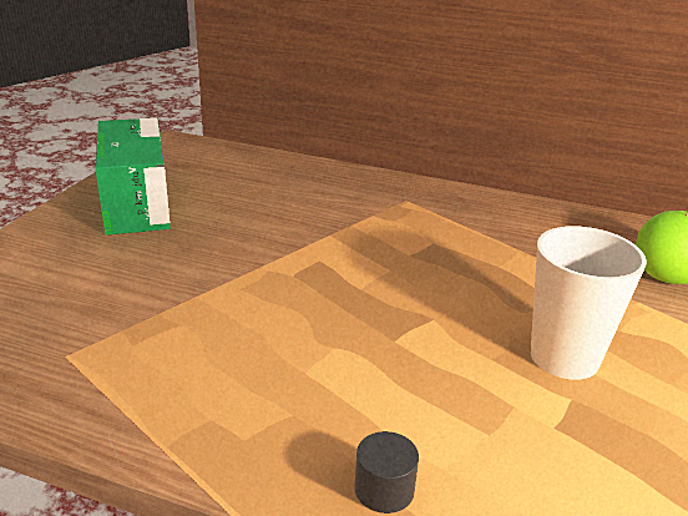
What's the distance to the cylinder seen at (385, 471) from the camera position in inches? approx. 17.2 inches
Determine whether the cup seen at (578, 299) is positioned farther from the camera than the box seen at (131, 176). no
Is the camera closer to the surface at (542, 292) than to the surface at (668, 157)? yes
